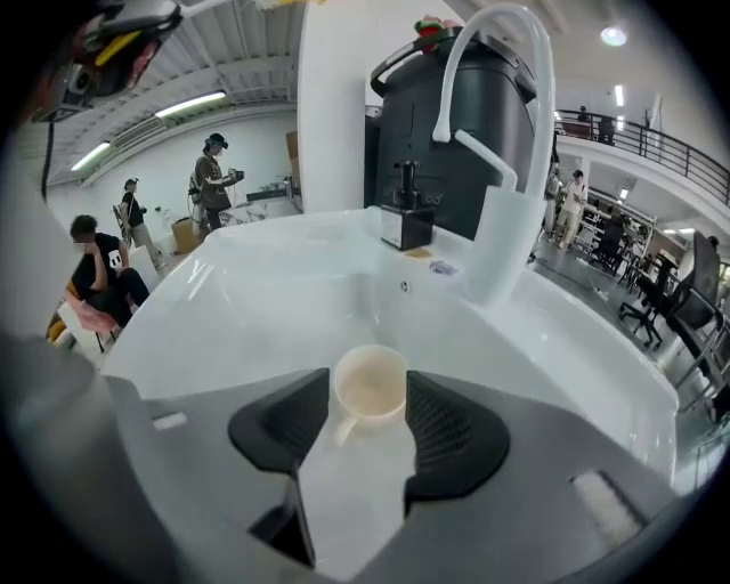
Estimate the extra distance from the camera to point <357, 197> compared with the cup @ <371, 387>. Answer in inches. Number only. 16.9
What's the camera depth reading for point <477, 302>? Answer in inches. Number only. 6.7
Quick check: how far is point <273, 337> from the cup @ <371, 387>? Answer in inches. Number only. 7.4
